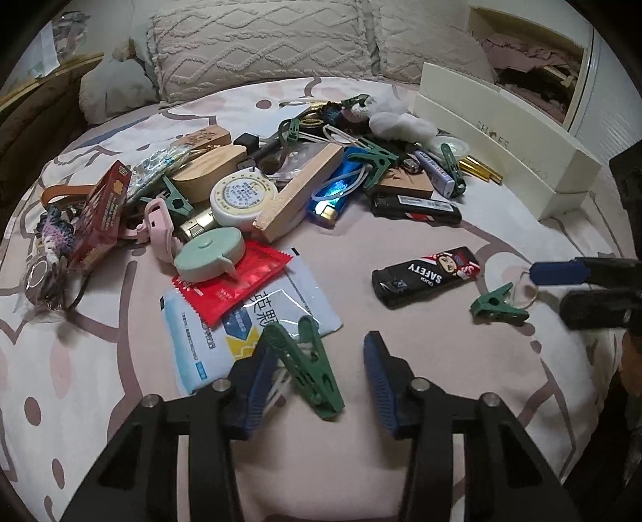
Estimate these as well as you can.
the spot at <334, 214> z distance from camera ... 18 cm.
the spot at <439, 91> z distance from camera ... 29 cm.
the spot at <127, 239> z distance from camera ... 16 cm.
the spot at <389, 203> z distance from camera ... 18 cm.
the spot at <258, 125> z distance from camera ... 29 cm.
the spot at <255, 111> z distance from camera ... 31 cm.
